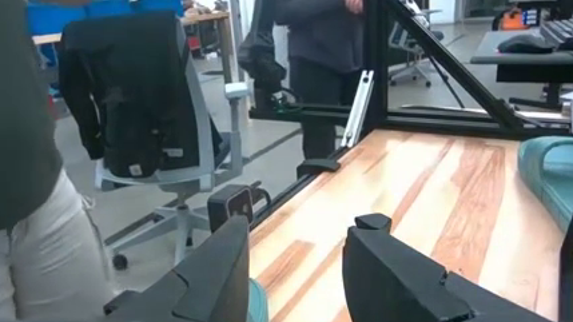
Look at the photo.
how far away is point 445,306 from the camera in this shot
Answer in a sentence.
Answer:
From where the picture was taken, point 445,306 is about 64 millimetres away.
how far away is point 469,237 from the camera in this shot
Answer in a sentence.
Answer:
From where the picture was taken, point 469,237 is about 456 millimetres away.
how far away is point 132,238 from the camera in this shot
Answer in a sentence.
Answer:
From where the picture was taken, point 132,238 is about 2027 millimetres away.
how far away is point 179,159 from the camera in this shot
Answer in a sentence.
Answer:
From where the picture was taken, point 179,159 is about 1641 millimetres away.
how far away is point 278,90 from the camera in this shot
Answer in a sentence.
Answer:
From where the picture was taken, point 278,90 is about 929 millimetres away.
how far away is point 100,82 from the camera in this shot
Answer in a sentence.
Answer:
From where the picture was taken, point 100,82 is about 1468 millimetres away.
